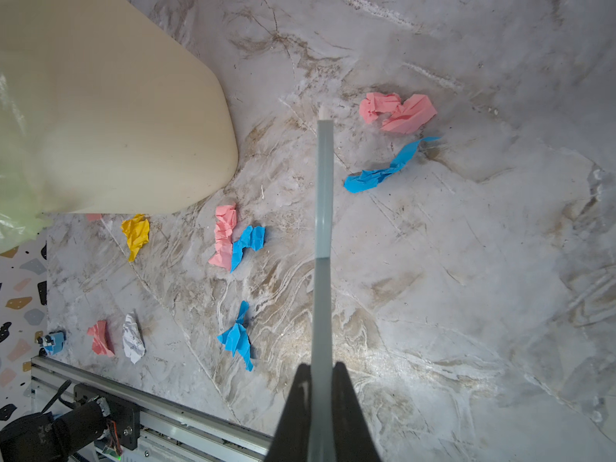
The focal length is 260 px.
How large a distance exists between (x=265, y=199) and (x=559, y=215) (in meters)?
0.313

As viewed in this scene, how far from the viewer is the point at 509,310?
0.231m

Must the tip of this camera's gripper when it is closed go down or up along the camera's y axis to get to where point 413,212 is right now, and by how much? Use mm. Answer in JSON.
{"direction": "up", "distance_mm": 68}

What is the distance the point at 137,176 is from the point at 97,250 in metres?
0.375

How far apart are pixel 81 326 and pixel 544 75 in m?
0.830

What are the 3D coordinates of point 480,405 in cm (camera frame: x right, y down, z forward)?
(16.6, 15.7, 24.1)

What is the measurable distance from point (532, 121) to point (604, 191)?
7.9cm

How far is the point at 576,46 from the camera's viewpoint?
21.0 centimetres

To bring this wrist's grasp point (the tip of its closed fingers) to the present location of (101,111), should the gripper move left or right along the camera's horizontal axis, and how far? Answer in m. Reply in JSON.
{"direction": "left", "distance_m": 0.169}

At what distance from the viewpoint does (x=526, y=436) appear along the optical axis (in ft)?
0.738

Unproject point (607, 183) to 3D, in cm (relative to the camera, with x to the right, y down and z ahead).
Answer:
(24.8, -3.7, 20.1)

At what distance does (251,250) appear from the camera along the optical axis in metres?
0.367

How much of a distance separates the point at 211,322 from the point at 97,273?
312mm

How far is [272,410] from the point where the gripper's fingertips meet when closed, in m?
0.313

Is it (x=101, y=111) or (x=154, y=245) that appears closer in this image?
(x=101, y=111)

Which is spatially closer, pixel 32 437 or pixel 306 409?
pixel 306 409

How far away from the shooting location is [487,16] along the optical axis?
0.787ft

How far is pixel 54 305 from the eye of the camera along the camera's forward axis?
0.622 meters

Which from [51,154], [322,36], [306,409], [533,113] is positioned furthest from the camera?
[322,36]

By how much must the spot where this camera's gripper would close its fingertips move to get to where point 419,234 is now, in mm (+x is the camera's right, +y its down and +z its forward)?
(114, -46, 173)

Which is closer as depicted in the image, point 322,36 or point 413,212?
point 413,212

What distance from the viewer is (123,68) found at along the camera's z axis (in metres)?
0.236

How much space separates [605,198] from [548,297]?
8.8 cm

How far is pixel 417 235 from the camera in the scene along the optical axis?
268 mm

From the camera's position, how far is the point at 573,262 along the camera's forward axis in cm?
21.1

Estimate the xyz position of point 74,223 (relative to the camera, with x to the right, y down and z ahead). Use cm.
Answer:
(-49.9, -1.6, 58.2)

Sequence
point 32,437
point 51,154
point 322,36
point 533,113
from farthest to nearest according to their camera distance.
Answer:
1. point 32,437
2. point 322,36
3. point 533,113
4. point 51,154
